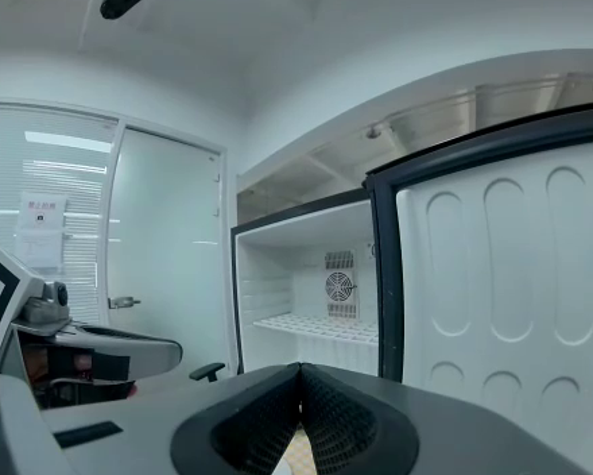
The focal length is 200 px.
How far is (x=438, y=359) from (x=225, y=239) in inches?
67.61

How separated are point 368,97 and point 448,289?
1.321 m

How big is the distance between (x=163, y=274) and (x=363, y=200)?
4.920ft

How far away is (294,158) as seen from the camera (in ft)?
5.432

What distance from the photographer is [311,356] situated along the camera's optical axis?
0.567 metres

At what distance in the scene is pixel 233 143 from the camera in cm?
192.8

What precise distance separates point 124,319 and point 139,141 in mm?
1283

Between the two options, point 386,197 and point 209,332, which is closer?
point 386,197

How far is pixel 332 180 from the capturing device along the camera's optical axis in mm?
3283

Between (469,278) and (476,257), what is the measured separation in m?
0.021

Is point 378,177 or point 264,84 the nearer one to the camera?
point 378,177

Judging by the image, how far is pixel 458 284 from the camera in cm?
16.1

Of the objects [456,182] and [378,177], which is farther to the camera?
[378,177]

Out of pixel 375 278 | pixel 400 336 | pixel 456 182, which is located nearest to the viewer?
pixel 456 182

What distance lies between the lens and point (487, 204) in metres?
0.148

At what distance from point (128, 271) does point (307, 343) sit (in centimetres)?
129.7

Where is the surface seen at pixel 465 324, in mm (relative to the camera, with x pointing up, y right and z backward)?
(-78, 162, -149)

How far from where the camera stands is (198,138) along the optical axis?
1662mm

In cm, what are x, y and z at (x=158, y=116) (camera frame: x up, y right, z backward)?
(100.5, -110.5, -141.5)

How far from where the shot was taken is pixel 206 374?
856 millimetres

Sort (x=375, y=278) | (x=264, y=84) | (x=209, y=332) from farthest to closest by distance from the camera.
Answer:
1. (x=264, y=84)
2. (x=209, y=332)
3. (x=375, y=278)

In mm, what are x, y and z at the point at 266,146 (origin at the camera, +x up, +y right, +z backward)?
(779, -259, -1715)

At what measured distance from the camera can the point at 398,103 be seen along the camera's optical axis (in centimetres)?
106.4
